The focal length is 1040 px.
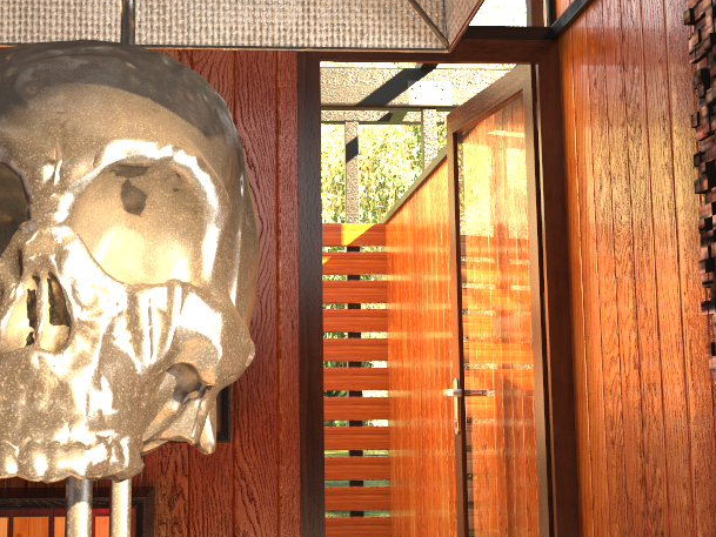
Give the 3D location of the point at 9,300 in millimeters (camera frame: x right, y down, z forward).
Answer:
(-94, 9, 276)

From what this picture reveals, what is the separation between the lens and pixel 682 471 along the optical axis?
2.22 m

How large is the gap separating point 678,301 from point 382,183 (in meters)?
9.41

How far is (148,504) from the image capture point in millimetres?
2522

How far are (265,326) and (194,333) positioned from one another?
253cm

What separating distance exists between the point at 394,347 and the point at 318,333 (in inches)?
122

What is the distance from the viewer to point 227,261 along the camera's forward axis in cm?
34

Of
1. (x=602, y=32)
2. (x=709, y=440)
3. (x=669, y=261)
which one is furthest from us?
(x=602, y=32)

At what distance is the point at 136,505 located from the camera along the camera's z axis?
8.01 ft

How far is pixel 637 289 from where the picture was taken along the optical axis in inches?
96.5

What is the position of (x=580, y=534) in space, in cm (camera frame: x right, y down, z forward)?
(59, 71, 285)

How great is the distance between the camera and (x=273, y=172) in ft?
9.43

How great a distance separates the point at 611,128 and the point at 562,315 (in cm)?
57

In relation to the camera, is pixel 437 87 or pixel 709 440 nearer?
pixel 709 440

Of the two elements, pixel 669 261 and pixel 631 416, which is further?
pixel 631 416

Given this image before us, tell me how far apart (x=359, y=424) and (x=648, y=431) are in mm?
3796

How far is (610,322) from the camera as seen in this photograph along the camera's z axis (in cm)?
262

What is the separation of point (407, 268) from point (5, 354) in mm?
5237

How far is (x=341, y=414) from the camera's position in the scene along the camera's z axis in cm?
605

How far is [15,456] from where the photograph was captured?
9.9 inches

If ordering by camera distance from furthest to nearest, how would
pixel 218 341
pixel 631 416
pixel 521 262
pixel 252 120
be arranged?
pixel 521 262 > pixel 252 120 > pixel 631 416 > pixel 218 341

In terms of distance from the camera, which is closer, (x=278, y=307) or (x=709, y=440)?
(x=709, y=440)

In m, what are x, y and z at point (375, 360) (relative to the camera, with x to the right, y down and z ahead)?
(0.10, 0.53, 6.11)
